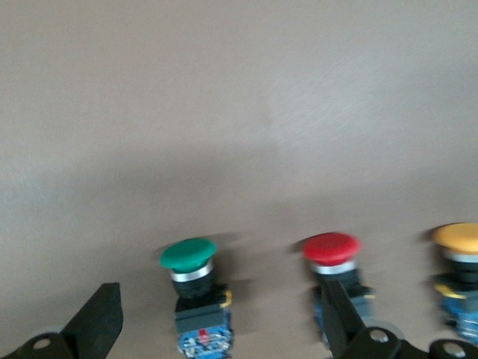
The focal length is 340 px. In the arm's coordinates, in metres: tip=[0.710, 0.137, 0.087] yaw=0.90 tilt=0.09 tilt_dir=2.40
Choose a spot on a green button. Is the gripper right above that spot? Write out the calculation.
Green button: at (193, 299)
Where the gripper would land: (227, 241)
Error right in the image ≈ -0.023 m
Error up in the image ≈ -0.034 m
Image right, in the arm's axes = (cos(yaw), sin(yaw)) = (cos(0.90), sin(0.90)) = (0.622, 0.783)
Image up, in the arm's axes = (-sin(yaw), cos(yaw)) = (-0.783, 0.622)
Move = error right × image right + error up × image up = -0.023 × (0.622, 0.783) + (-0.034) × (-0.783, 0.622) = (0.012, -0.039) m
New position = tip + move = (0.710, 0.137) + (0.012, -0.039) = (0.722, 0.098) m
Length of the move = √(0.012² + (-0.039)²) = 0.041 m
Lined up (within 0.02 m)? 0.041 ≥ 0.02, so no
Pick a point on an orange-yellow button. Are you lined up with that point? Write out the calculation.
Orange-yellow button: at (472, 286)
Where the gripper would land: (227, 241)
Error right in the image ≈ 0.169 m
Error up in the image ≈ -0.029 m
Image right, in the arm's axes = (cos(yaw), sin(yaw)) = (cos(0.90), sin(0.90)) = (0.622, 0.783)
Image up, in the arm's axes = (-sin(yaw), cos(yaw)) = (-0.783, 0.622)
Move = error right × image right + error up × image up = 0.169 × (0.622, 0.783) + (-0.029) × (-0.783, 0.622) = (0.128, 0.114) m
New position = tip + move = (0.710, 0.137) + (0.128, 0.114) = (0.838, 0.251) m
Length of the move = √(0.128² + 0.114²) = 0.171 m
Lined up (within 0.02 m)? 0.171 ≥ 0.02, so no
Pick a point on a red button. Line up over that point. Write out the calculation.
Red button: at (331, 248)
Where the gripper would land: (227, 241)
Error right in the image ≈ 0.070 m
Error up in the image ≈ 0.000 m
Image right, in the arm's axes = (cos(yaw), sin(yaw)) = (cos(0.90), sin(0.90)) = (0.622, 0.783)
Image up, in the arm's axes = (-sin(yaw), cos(yaw)) = (-0.783, 0.622)
Move = error right × image right + error up × image up = 0.070 × (0.622, 0.783) + 0.000 × (-0.783, 0.622) = (0.044, 0.055) m
New position = tip + move = (0.710, 0.137) + (0.044, 0.055) = (0.754, 0.192) m
Length of the move = √(0.044² + 0.055²) = 0.070 m
Lined up before the move (within 0.02 m)? 0.070 ≥ 0.02, so no
